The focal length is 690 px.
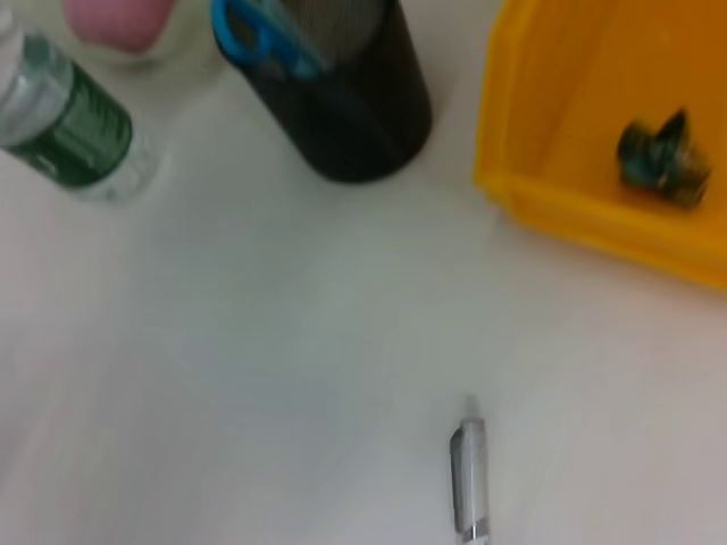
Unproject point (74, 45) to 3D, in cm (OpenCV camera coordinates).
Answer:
(-19.3, -14.8, 45.1)

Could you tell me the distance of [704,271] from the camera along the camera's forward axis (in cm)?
28.8

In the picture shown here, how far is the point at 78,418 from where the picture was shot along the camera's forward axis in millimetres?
372

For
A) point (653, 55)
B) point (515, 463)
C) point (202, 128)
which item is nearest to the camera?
point (515, 463)

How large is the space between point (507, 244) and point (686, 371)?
0.100 meters

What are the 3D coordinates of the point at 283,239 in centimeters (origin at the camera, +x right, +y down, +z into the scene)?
(-4.8, -1.9, 37.9)

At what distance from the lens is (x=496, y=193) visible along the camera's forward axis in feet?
0.968

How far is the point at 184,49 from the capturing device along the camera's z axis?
0.433 m

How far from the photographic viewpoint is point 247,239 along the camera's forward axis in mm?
384

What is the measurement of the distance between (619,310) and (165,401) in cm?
23.3

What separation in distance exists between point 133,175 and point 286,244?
0.333 feet

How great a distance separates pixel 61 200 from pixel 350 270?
194 millimetres

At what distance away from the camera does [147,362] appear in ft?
1.225

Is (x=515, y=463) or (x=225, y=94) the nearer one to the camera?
(x=515, y=463)

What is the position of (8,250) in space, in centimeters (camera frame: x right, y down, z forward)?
(-22.0, -1.4, 42.2)

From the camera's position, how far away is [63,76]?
33.4 cm

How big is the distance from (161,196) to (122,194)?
0.073 ft

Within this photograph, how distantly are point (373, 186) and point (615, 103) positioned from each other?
130 mm

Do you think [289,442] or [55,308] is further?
[55,308]

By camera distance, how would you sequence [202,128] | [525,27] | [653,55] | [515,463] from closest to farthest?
[525,27], [515,463], [653,55], [202,128]

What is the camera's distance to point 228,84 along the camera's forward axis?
16.71 inches

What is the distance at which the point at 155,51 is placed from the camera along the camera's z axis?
0.384 metres
